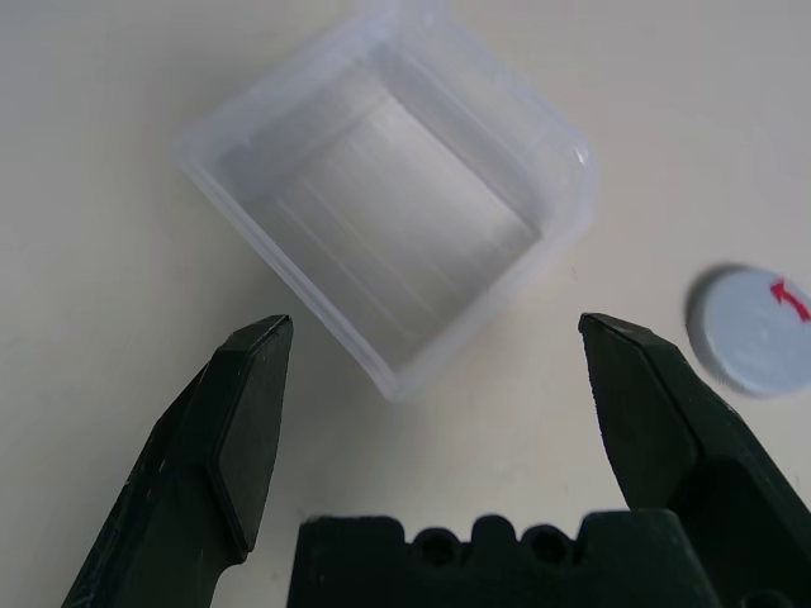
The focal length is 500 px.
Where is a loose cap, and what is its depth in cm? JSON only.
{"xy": [758, 329], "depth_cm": 18.4}
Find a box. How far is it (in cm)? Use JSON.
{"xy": [387, 203], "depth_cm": 19.6}
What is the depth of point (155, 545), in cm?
7.1
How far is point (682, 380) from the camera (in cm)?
8.8
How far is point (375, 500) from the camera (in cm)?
16.8
